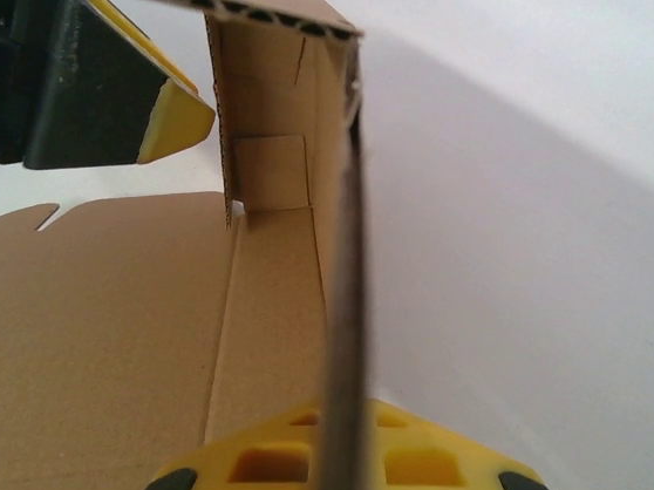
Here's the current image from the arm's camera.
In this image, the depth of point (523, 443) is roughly 7 in.
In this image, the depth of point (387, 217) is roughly 9 in.
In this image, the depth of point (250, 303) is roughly 9 in.
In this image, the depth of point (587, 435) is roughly 7 in.
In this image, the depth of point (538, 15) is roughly 11 in.
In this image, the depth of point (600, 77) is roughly 10 in.
